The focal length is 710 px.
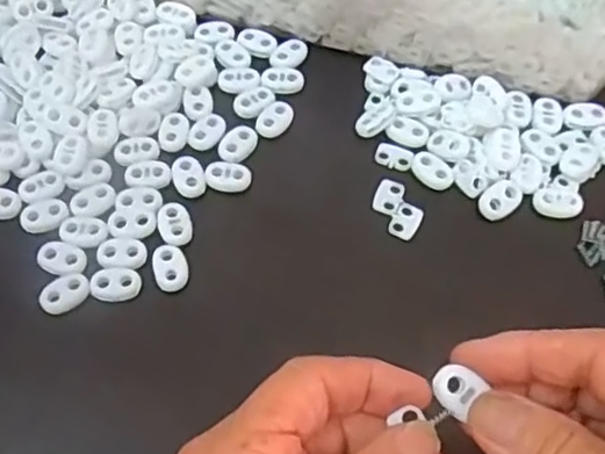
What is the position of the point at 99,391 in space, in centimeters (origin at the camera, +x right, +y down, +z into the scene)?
(-8.7, 7.1, 29.8)

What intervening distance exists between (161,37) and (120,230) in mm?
118

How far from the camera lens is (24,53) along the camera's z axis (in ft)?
1.200

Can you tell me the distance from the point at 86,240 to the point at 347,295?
12.3 centimetres

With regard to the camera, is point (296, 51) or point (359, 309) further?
point (296, 51)

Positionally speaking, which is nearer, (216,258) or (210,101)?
(216,258)

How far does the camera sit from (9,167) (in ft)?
1.113

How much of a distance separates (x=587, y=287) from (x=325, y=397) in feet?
0.559

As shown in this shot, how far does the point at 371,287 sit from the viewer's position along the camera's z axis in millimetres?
332

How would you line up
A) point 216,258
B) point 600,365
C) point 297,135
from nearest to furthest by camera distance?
point 600,365
point 216,258
point 297,135

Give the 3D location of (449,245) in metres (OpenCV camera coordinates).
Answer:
(0.069, 0.009, 0.341)

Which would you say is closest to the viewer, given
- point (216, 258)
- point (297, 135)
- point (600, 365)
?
point (600, 365)

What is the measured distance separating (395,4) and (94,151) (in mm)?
166

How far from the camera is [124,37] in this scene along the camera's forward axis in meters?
0.378

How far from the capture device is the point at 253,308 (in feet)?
1.049

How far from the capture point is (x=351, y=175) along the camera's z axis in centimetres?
35.6

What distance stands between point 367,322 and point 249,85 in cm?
14.1

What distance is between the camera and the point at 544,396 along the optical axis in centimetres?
24.4

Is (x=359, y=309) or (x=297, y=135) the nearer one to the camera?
(x=359, y=309)

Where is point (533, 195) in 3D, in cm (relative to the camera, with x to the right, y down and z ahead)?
(11.1, -1.5, 35.4)

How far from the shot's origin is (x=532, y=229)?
0.348m

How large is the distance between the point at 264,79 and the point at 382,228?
105 millimetres

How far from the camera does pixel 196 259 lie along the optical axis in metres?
0.325
